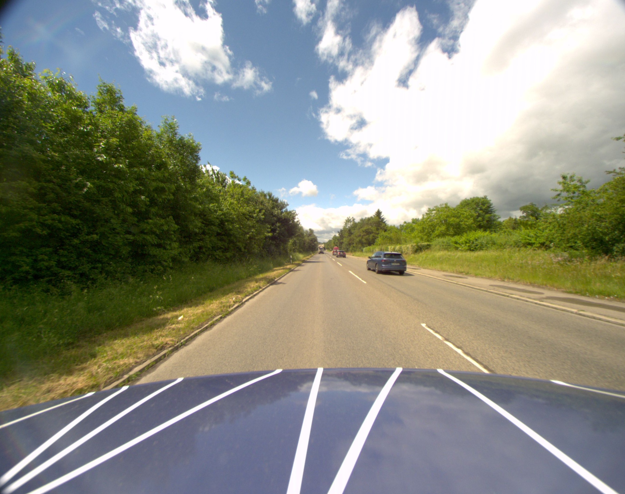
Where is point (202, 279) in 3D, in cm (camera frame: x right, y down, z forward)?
(-490, 148, 1063)

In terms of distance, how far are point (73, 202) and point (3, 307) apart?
2683mm

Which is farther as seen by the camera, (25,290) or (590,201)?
(590,201)

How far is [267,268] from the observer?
19.1 metres

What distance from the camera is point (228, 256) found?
51.8 ft

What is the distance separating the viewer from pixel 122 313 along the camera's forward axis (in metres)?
5.22

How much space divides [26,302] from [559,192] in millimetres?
21816

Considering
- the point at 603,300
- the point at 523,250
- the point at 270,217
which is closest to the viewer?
the point at 603,300

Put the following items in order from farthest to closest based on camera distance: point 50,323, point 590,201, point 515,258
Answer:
1. point 515,258
2. point 590,201
3. point 50,323

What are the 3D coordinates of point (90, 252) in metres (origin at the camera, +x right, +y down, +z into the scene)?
(-6.70, 0.18, 7.30)

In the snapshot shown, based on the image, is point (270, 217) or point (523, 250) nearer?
point (523, 250)

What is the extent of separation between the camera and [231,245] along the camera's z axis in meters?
16.1

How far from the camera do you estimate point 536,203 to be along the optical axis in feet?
205

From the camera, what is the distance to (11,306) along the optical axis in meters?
5.80

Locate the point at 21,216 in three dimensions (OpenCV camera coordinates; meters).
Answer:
(-6.82, -0.70, 5.77)

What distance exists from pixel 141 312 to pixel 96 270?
10.1ft

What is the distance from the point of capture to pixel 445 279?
1241 centimetres

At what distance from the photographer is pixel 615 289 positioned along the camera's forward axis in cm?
764

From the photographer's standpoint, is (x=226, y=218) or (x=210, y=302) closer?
(x=210, y=302)

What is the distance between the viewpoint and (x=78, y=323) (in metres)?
4.59

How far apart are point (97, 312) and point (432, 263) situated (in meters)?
23.6

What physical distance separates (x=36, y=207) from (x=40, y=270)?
1.59 m

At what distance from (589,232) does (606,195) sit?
5.57ft
